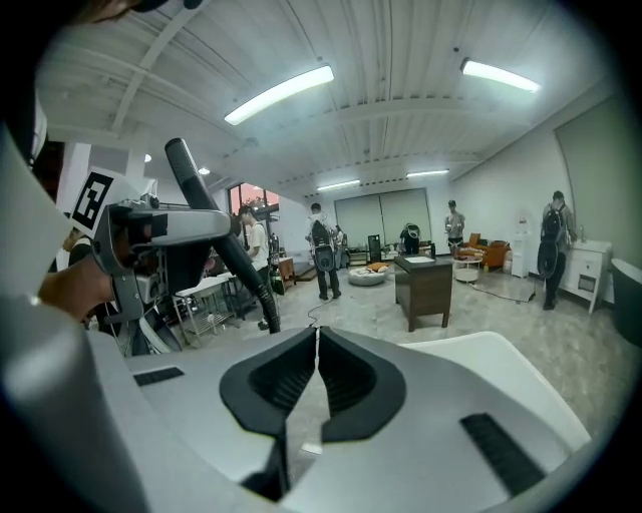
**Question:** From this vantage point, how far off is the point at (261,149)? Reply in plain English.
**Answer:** The camera is 2.28m from the point at (261,149).

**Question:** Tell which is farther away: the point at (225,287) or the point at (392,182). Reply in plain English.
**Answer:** the point at (392,182)

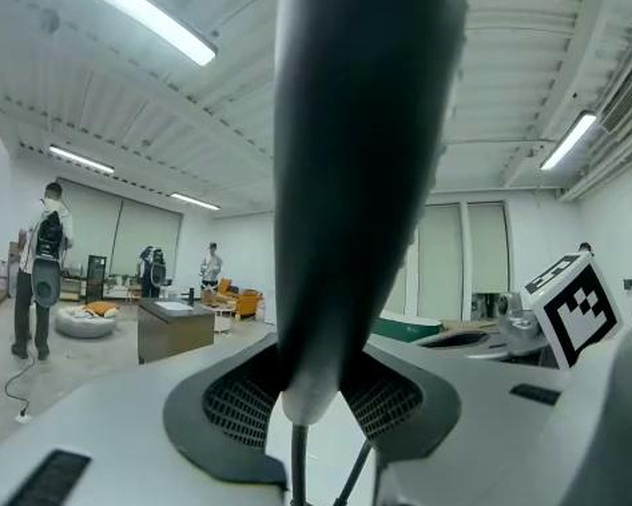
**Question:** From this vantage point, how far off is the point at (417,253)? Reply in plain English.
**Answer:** The camera is 3.46m from the point at (417,253).

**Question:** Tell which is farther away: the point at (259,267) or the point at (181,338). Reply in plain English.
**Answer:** the point at (259,267)

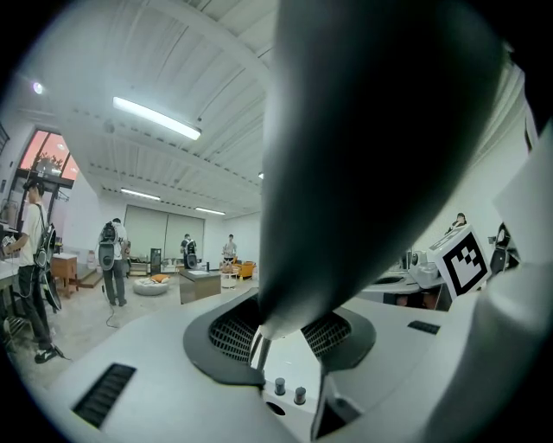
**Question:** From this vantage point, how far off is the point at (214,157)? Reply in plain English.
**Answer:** The camera is 2.23m from the point at (214,157).

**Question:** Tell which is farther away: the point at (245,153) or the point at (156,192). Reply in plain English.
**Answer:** the point at (156,192)

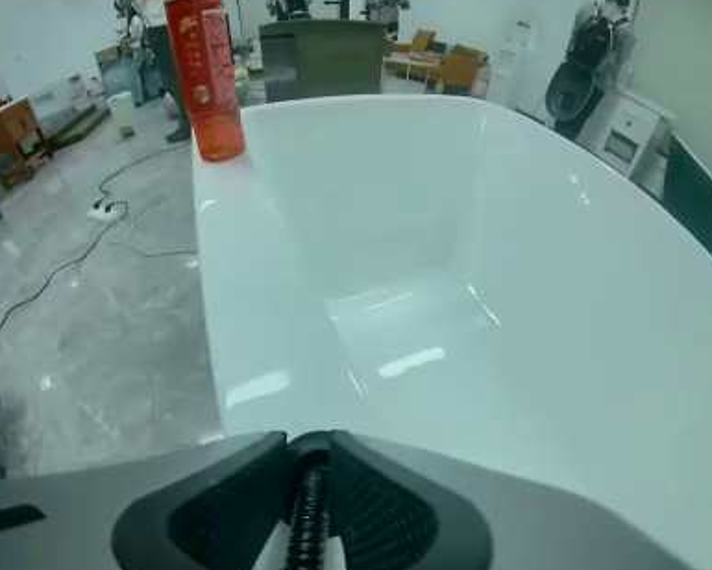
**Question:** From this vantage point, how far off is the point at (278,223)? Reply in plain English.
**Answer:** The camera is 0.22m from the point at (278,223).

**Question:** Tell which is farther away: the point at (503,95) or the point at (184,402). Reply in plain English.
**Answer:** the point at (503,95)

